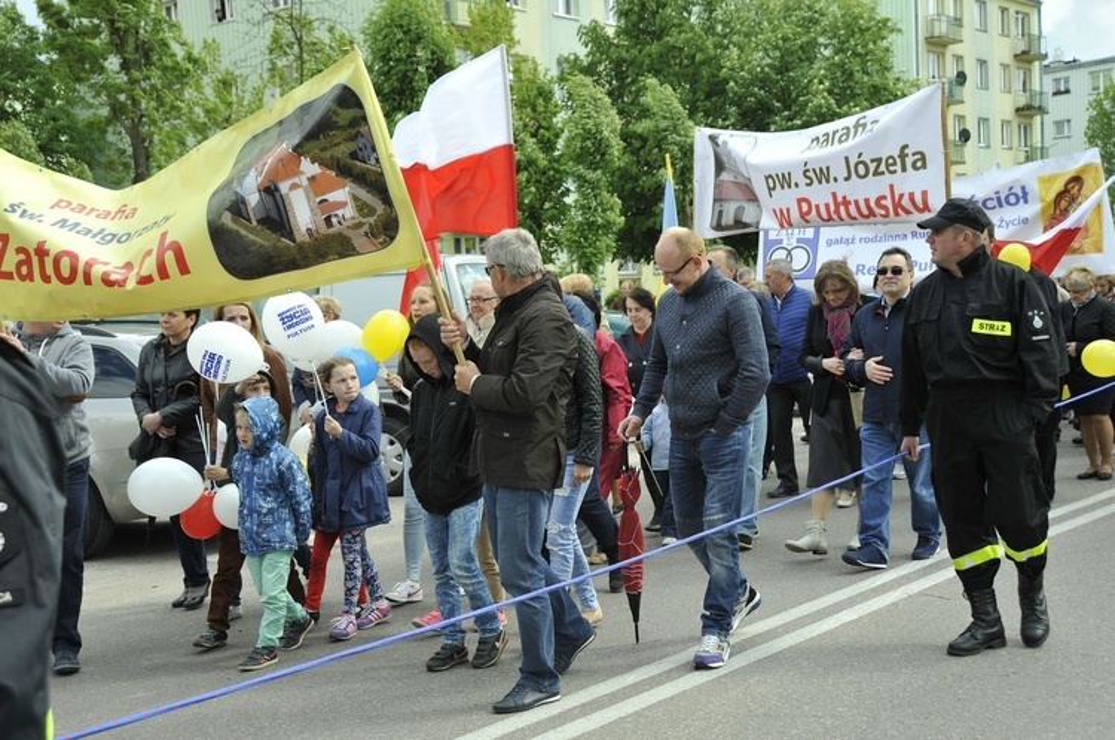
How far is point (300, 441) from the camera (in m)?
7.316
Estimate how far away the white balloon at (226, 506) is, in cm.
644.1
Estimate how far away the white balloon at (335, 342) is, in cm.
782.4
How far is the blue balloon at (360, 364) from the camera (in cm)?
746.9
